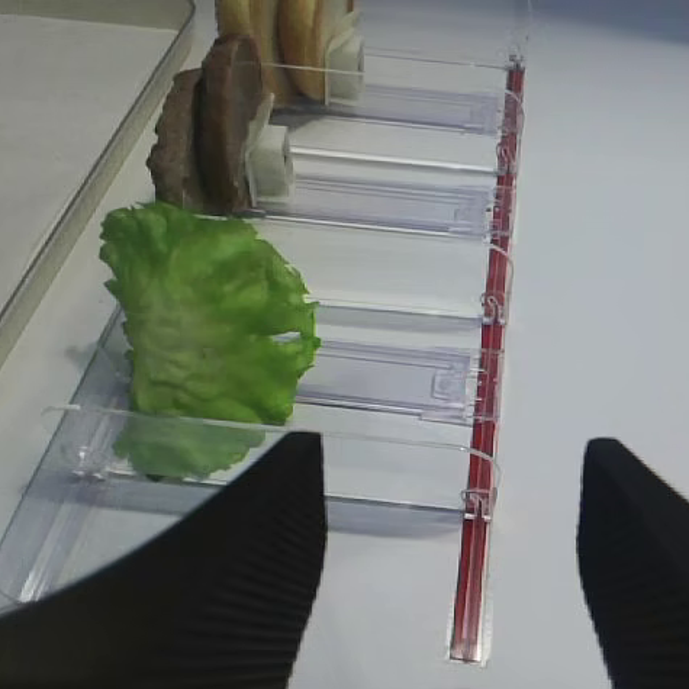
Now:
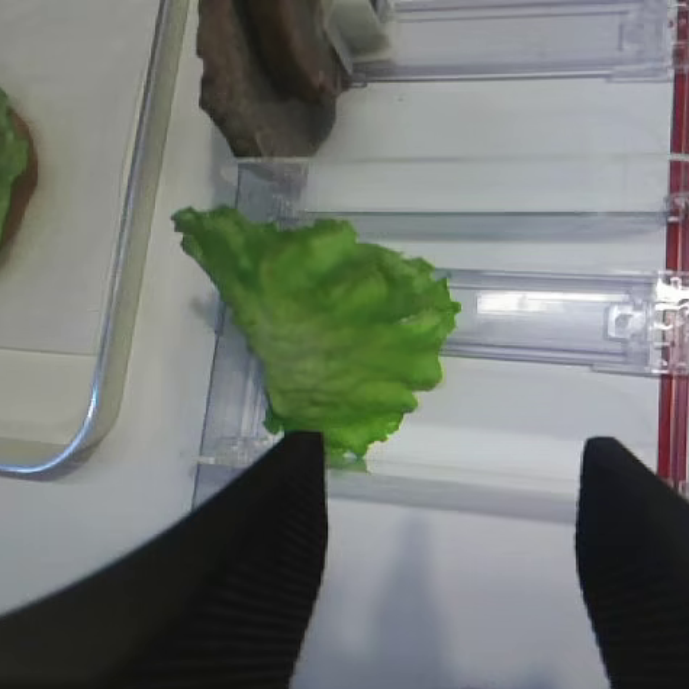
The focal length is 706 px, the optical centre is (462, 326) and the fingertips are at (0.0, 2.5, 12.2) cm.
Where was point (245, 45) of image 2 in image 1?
[191, 136]
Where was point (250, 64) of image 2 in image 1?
[191, 150]
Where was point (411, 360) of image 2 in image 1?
[271, 384]
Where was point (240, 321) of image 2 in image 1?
[137, 306]
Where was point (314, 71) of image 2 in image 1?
[234, 176]
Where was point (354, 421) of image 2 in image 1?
[205, 440]
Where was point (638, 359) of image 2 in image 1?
[456, 412]
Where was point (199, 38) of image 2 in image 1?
[159, 122]
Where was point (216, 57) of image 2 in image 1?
[170, 133]
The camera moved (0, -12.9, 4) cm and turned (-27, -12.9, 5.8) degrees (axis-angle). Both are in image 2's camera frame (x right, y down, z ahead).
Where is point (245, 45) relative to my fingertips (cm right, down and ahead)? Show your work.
Match in image 1: (191, 136)
Lens distortion: small
Without the rotation = (191, 136) rotated by (27, 12.9, -5.8) degrees = (276, -247)
Shift in y = -247 - 45 = -292 px
Pixels from centre = -247 - 326 = -573 px
Depth = (focal length * move down - pixels from centre * move ahead) / shift = (706 * (-12.9) - (-573) * 4) / (-292) = (-9107.4 - (-2292)) / (-292) = -6815.4 / (-292) = 23.3 cm
Right of the camera = (x - centre x) * depth / focal length = (245 - 462) * 23.3 / 706 = -7.2 cm
Down from the camera = (y - centre y) * depth / focal length = (45 - 326) * 23.3 / 706 = -9.3 cm
From the fingertips = (right, down, depth) - fingertips = (-7.2, -9.3, 23.3) - (0.0, 2.5, 12.2) = (-7.2, -11.8, 11.1) cm
Between the fingers? no
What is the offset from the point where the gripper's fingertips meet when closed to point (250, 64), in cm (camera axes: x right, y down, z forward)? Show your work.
Match in image 1: (191, 150)
Lens distortion: small
Without the rotation = (191, 150) rotated by (27, 12.9, -5.8) degrees = (281, -226)
Shift in y = -226 - 64 = -290 px
Pixels from centre = -226 - 326 = -552 px
Depth = (focal length * move down - pixels from centre * move ahead) / shift = (706 * (-12.9) - (-552) * 4) / (-290) = (-9107.4 - (-2208)) / (-290) = -6899.4 / (-290) = 23.8 cm
Right of the camera = (x - centre x) * depth / focal length = (250 - 462) * 23.8 / 706 = -7.1 cm
Down from the camera = (y - centre y) * depth / focal length = (64 - 326) * 23.8 / 706 = -8.8 cm
From the fingertips = (right, down, depth) - fingertips = (-7.1, -8.8, 23.8) - (0.0, 2.5, 12.2) = (-7.1, -11.3, 11.6) cm
Between the fingers? no
